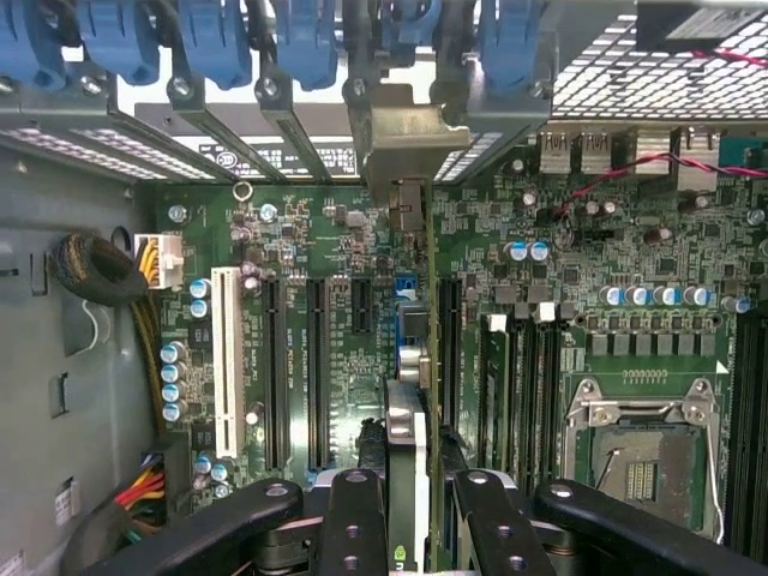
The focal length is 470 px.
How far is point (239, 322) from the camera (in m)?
0.22
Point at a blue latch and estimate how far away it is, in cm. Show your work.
Pixel: (216, 42)
Edges: (185, 48), (246, 37)
Apparent size = √((246 - 185)² + (48 - 37)²) = 62 px
Real size ≈ 1.2 cm
Depth = focal length · real size / apparent size = 470 · 1.2 / 62 = 9.1 cm
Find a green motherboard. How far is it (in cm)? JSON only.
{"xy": [324, 239], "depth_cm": 21.9}
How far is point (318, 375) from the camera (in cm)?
22.3
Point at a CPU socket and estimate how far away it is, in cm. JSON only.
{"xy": [649, 456], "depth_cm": 22.7}
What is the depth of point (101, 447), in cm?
18.7
